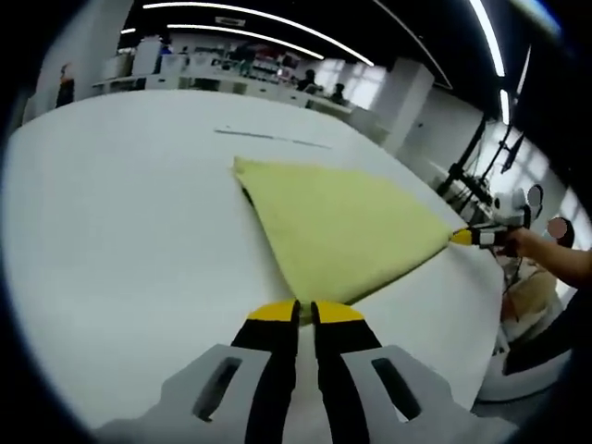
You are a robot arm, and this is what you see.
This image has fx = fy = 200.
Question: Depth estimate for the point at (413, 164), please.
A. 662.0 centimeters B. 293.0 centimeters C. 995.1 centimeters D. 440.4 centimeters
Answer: D.

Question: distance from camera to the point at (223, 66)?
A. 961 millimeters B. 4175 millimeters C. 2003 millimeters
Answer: B.

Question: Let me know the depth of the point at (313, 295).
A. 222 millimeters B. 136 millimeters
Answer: B.

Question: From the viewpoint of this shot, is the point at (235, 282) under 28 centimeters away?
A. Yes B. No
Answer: A.

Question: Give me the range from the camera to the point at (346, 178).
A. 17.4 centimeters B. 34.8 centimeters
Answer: B.

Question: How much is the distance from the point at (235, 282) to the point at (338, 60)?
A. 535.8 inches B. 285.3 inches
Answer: B.

